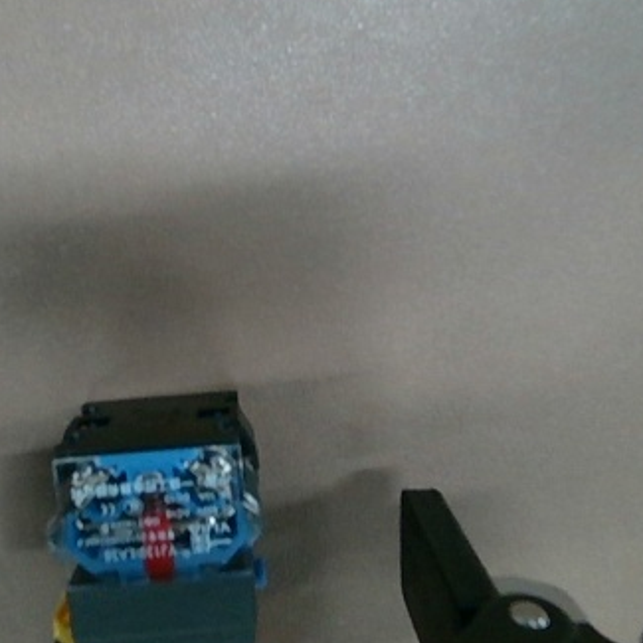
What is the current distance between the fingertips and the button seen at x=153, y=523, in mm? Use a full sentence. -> Distance from the claw tips to the button seen at x=153, y=523 is estimated at 31 millimeters.
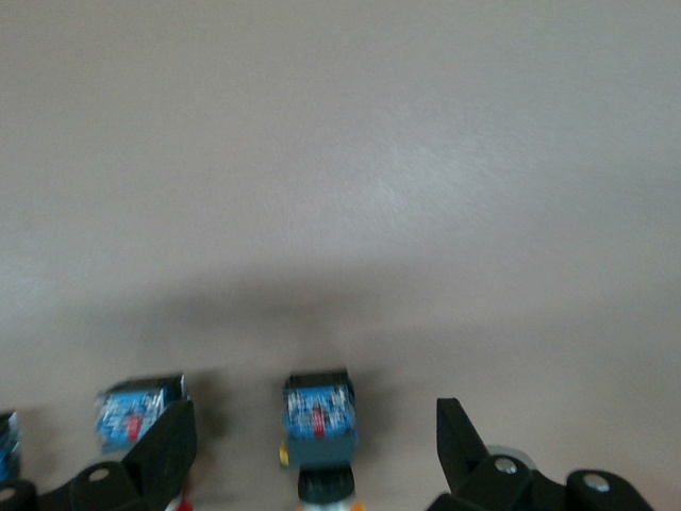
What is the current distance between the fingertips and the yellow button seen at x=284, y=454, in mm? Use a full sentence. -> Distance from the claw tips to the yellow button seen at x=284, y=454 is estimated at 64 millimeters.
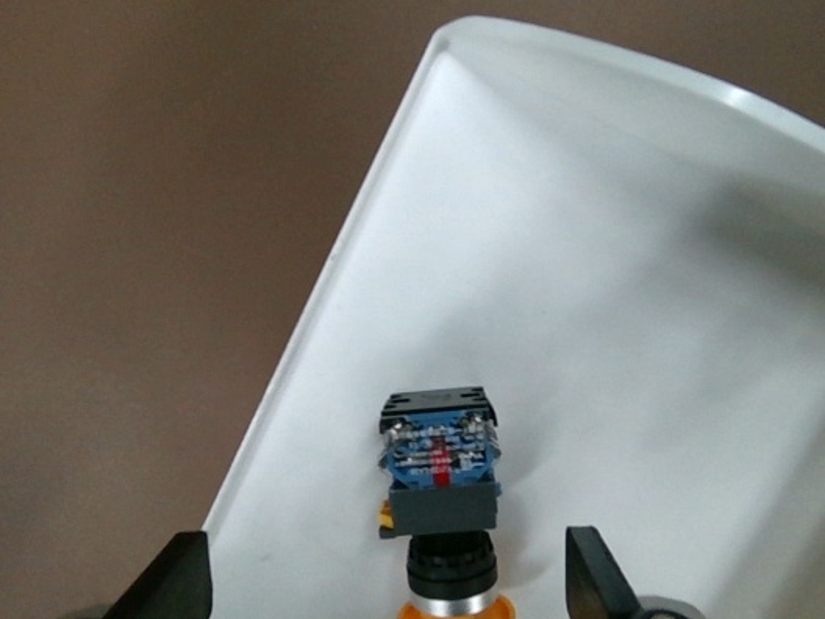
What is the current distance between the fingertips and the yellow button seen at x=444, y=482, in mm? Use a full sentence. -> Distance from the claw tips to the yellow button seen at x=444, y=482 is estimated at 47 millimeters.
